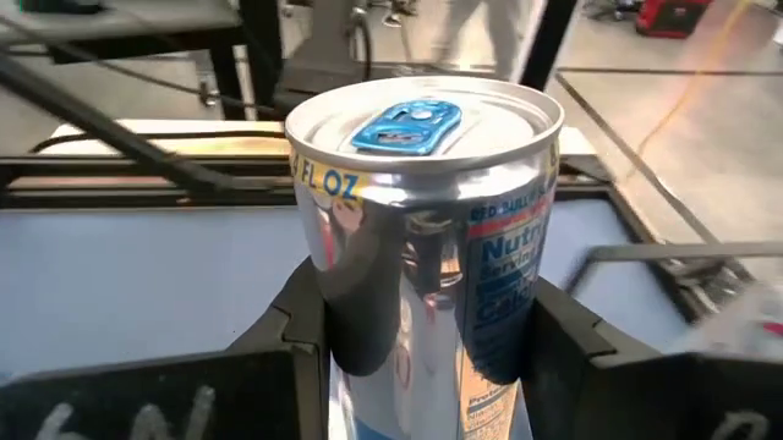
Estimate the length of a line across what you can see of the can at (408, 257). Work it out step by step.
Actual span ≈ 4.9 cm
Edges: (311, 257), (540, 257)
Apparent span = 540 - 311 = 229 px
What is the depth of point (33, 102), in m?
0.37
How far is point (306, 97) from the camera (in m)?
0.40
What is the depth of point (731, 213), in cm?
185.6
